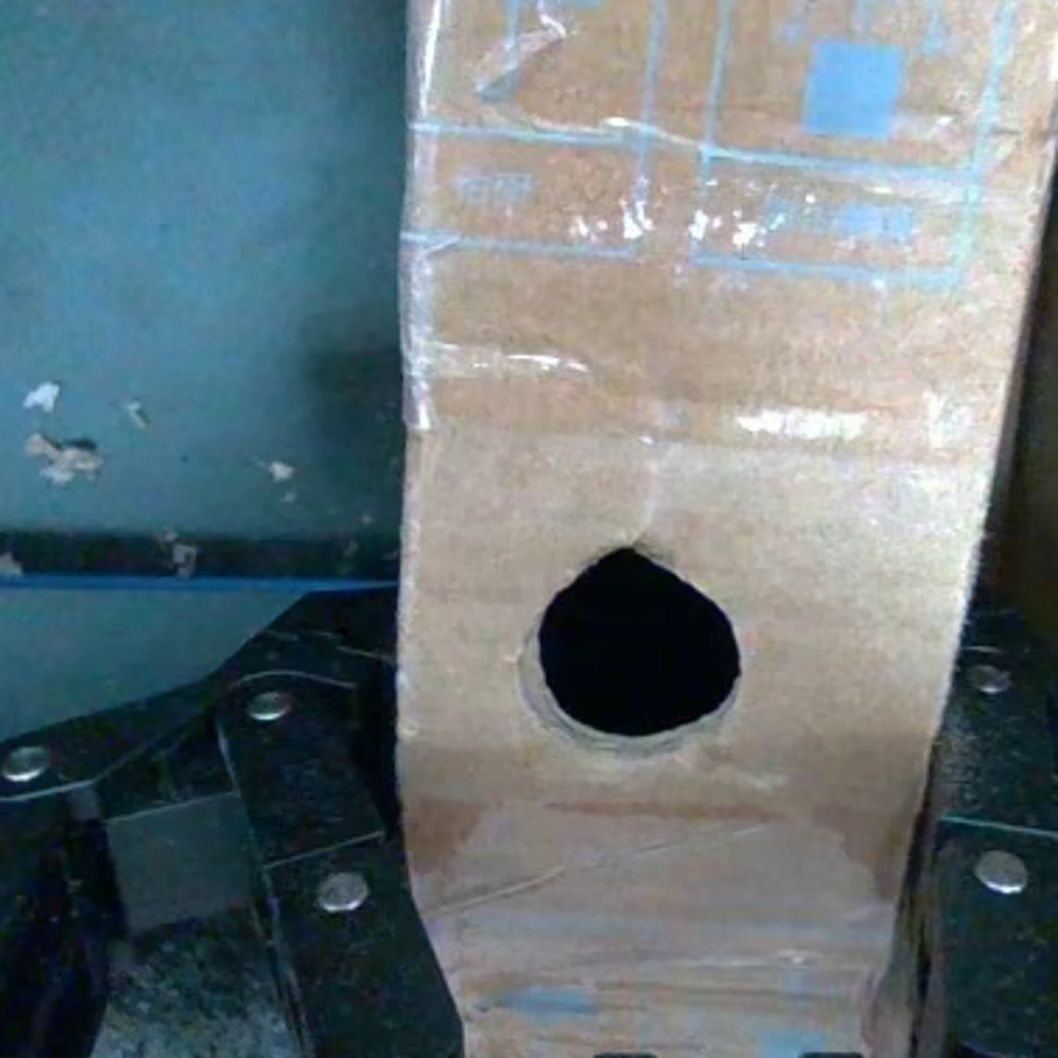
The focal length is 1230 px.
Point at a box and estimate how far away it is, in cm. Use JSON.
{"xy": [706, 382], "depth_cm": 10.3}
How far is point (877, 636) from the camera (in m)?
0.11
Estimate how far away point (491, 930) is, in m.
0.12
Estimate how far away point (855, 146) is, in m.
0.10
